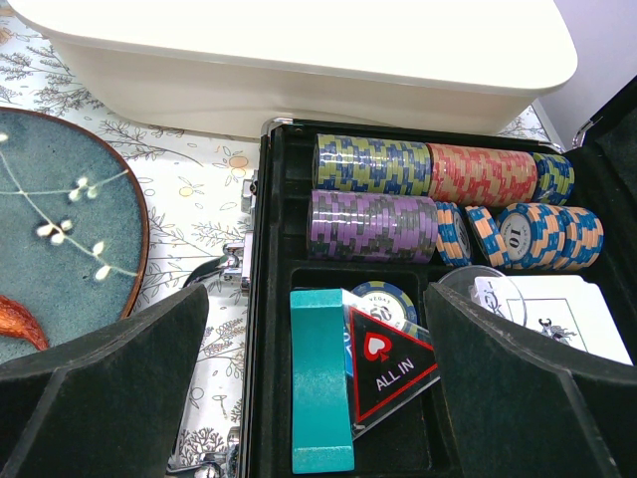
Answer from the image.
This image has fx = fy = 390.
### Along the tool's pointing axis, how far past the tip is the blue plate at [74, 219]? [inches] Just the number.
2.6

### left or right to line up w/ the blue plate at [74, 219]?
left

